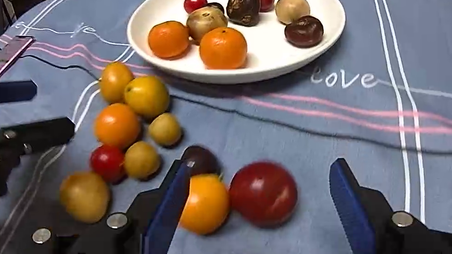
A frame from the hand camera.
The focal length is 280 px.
How wide must the gripper open to fit around the big red fruit in millimetres? Leave out the unit. 42
Say the depth of the orange. I need it in millimetres. Leave out the unit. 152
Please tell me the depth of the white plate as seen from the camera. I need it in millimetres. Leave out the unit. 261
